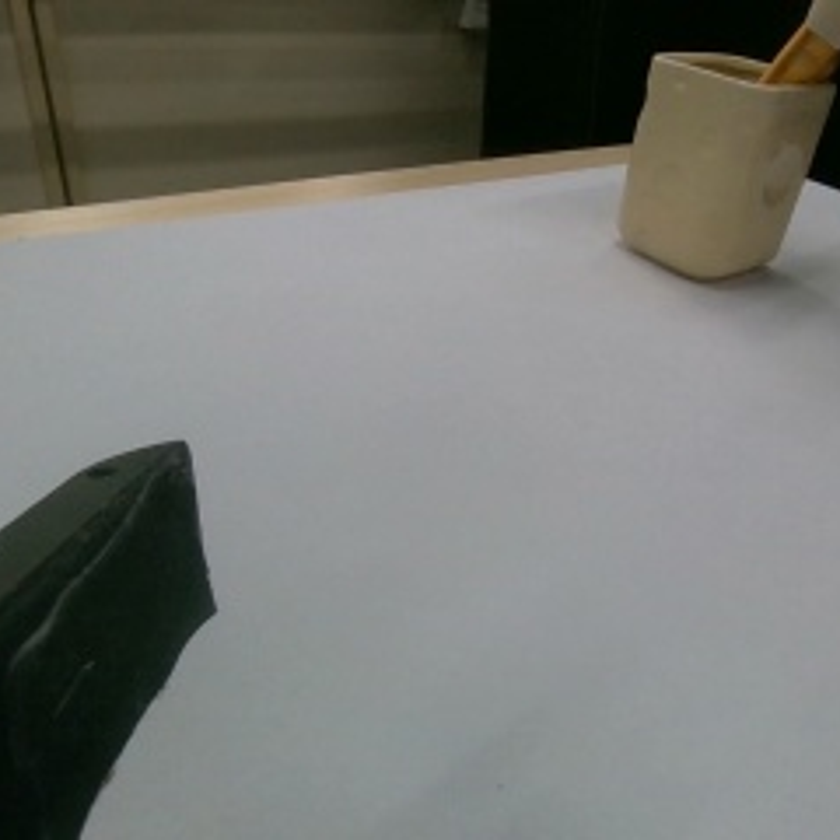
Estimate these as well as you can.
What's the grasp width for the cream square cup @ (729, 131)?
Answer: 0.093 m
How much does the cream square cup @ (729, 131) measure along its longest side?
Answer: 0.133 m
